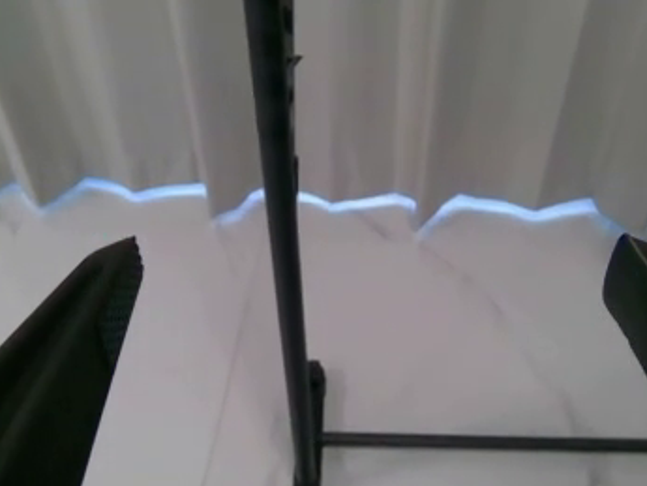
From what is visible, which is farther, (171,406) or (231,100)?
(231,100)

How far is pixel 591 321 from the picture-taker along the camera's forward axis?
1.060 metres

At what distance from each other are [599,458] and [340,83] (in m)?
0.774

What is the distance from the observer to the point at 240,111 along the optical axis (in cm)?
118.8

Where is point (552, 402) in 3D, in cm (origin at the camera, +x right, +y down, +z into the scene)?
(35.6, 24.9, 93.1)

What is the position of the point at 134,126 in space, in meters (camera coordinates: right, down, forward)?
(-0.390, -0.239, 1.266)

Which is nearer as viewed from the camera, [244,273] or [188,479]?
[188,479]

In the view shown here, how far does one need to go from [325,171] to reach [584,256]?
550mm

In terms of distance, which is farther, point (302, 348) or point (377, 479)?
point (377, 479)

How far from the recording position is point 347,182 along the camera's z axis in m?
1.309

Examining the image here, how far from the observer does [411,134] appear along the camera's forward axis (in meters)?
1.195

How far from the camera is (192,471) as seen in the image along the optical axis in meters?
0.844

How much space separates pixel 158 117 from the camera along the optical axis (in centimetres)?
124.4

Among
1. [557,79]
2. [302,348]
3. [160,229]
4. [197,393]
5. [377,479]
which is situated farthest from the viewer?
[160,229]

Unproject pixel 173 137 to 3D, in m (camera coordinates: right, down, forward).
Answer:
(-0.310, -0.216, 1.273)

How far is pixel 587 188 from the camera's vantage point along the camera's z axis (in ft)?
4.161

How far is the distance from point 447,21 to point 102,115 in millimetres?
710

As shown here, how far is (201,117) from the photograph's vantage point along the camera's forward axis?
117.4cm

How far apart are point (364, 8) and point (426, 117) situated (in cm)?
22.3

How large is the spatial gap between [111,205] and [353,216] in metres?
0.533

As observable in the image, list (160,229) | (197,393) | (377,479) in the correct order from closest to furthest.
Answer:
1. (377,479)
2. (197,393)
3. (160,229)

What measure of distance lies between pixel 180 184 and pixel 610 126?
88.6 centimetres

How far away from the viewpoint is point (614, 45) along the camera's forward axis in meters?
1.068
